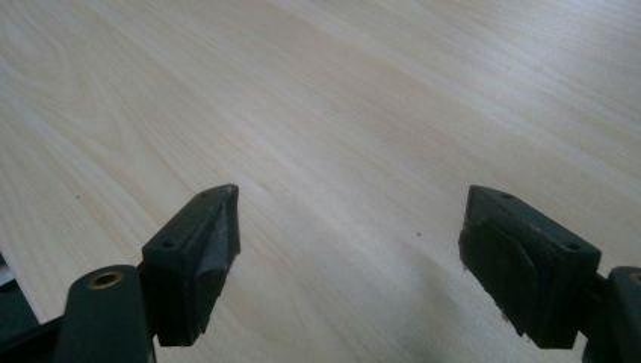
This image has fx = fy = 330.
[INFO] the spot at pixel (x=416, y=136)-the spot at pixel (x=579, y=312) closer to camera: the spot at pixel (x=579, y=312)
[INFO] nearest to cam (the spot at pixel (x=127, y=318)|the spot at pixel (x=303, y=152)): the spot at pixel (x=127, y=318)
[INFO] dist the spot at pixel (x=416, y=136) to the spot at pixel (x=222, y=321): 116 mm
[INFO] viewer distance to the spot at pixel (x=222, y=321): 123 mm
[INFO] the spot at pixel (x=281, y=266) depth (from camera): 131 mm
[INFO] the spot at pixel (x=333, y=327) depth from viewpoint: 119 mm
